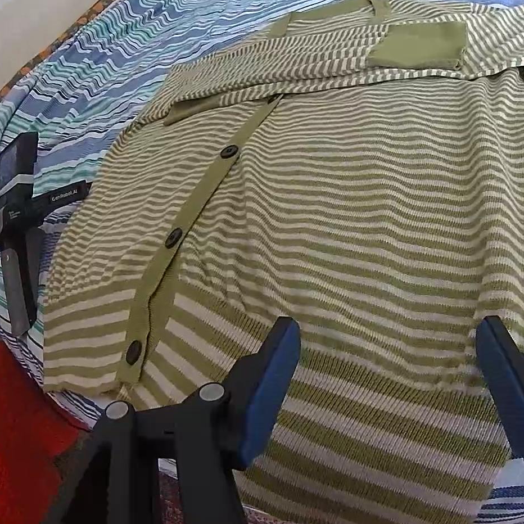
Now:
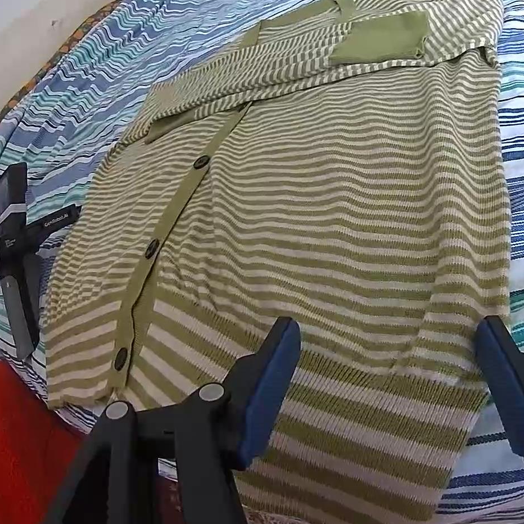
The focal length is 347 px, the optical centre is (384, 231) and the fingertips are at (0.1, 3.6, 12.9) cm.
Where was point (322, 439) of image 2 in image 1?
[365, 452]
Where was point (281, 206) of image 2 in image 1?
[320, 208]
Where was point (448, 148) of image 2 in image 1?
[494, 166]
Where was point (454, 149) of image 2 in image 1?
[500, 168]
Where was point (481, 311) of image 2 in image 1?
out of view
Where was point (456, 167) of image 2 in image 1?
[503, 187]
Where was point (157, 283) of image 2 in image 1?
[179, 276]
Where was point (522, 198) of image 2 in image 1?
out of view
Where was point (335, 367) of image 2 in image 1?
[378, 380]
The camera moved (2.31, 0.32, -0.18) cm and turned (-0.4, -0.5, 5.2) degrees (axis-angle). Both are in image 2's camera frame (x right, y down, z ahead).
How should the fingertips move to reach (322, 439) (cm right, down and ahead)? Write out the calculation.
In image 1: (365, 452)
Lens distortion: too large to triangulate
Depth ≈ 11.0 cm
Right of the camera ≈ -2.3 cm
Down from the camera ≈ 7.6 cm
Offset = (right, down, depth) - fingertips = (-2.3, 7.6, 11.0) - (0.1, 3.6, 12.9) = (-2.4, 4.0, -1.9) cm
Is that point where the fingertips would close? no
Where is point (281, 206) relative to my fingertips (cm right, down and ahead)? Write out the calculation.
In image 1: (320, 208)
Lens distortion: small
Corrected for the turn = (320, 208) rotated by (0.4, 0.5, -5.2) degrees = (321, 211)
Shift in x = 321 - 281 = 40 px
Pixels from centre = 321 - 384 = -63 px
Depth = (focal length × move right - pixels from centre × move ahead) / shift = (347 × 2.31 - (-63) × (-0.18)) / 40 = (801.57 - 11.34) / 40 = 790.23 / 40 = 19.8 cm
Right of the camera ≈ -6.1 cm
Down from the camera ≈ -1.5 cm
Offset = (right, down, depth) - fingertips = (-6.1, -1.5, 19.8) - (0.1, 3.6, 12.9) = (-6.2, -5.1, 6.9) cm
Is that point where the fingertips would close? no
